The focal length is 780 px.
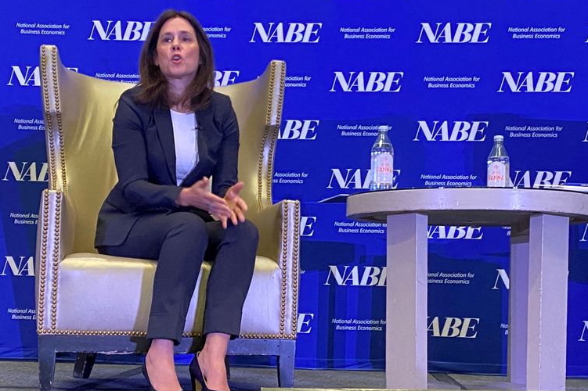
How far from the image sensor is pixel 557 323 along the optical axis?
205 cm

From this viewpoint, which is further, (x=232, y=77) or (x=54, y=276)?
(x=232, y=77)

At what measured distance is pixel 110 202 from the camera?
8.09 ft

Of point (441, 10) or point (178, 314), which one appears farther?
point (441, 10)

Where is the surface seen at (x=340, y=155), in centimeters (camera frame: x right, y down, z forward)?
(20, -17, 332)

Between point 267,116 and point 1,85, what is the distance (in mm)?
1279

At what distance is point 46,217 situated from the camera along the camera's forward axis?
226 cm

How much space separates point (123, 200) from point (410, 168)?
1.36 metres

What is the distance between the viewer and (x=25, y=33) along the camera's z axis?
3.38m

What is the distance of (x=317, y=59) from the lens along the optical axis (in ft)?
11.0

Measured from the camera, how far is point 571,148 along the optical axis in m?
3.25

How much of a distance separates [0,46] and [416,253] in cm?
219

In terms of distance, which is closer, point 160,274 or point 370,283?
point 160,274

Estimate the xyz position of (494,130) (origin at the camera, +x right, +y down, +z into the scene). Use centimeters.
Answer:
(85, -28, 329)

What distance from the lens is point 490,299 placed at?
3257 mm

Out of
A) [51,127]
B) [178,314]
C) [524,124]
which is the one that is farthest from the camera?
[524,124]

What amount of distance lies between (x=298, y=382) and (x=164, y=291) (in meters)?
0.90

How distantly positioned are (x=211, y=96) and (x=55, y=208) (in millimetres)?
622

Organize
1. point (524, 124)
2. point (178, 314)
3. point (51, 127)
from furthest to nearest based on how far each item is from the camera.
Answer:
point (524, 124)
point (51, 127)
point (178, 314)

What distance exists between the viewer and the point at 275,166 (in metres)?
3.33

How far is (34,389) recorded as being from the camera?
7.99 feet

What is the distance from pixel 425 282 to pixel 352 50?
151cm

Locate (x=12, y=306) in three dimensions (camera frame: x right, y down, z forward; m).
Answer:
(-1.20, 0.47, 3.30)
